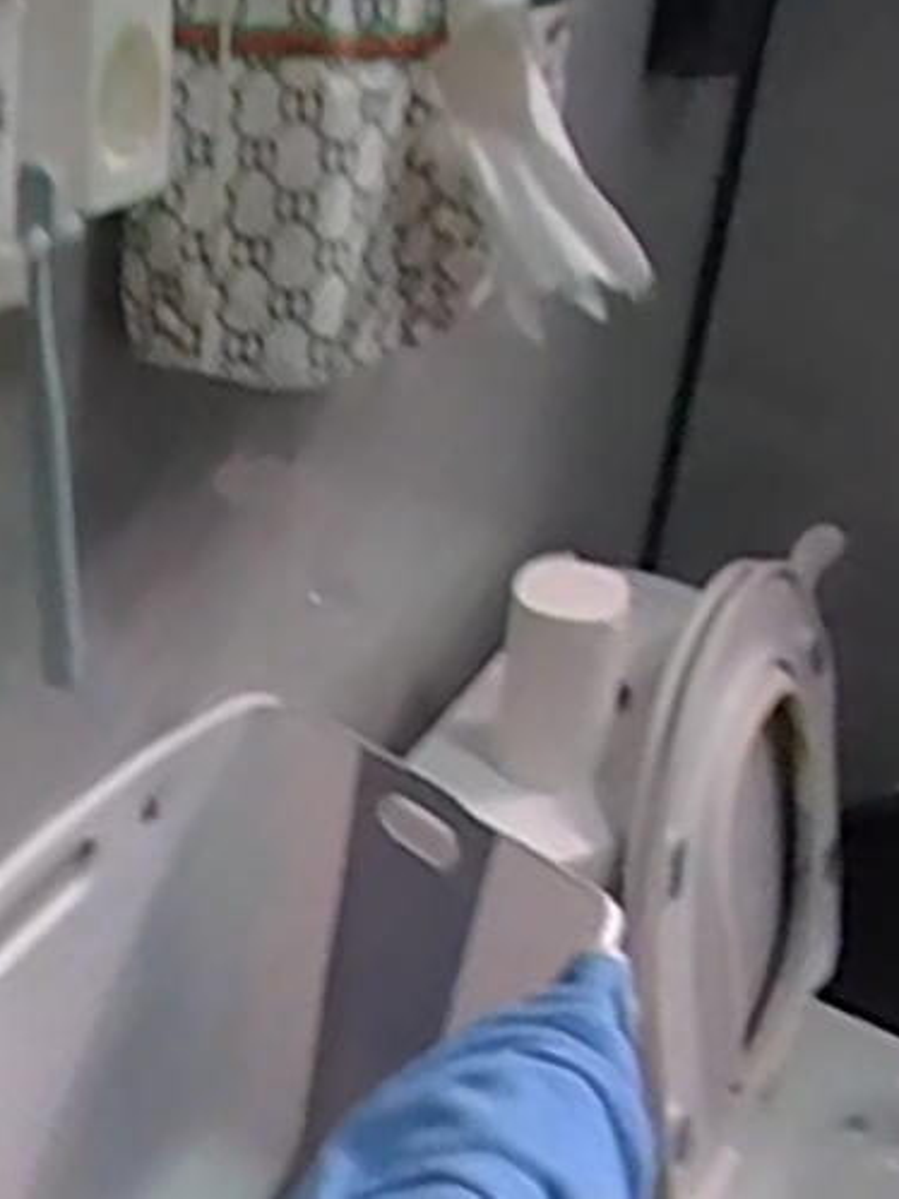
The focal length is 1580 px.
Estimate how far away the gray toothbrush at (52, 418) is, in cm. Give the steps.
Opposite edges: (48, 170), (52, 687)
Physical size across the view ~ 16.0 cm
Size in pixels = sqrt((52 - 48)**2 + (687 - 170)**2) = 517 px
Depth = focal length * physical size / size in pixels = 1580 * 16.0 / 517 = 48.9 cm
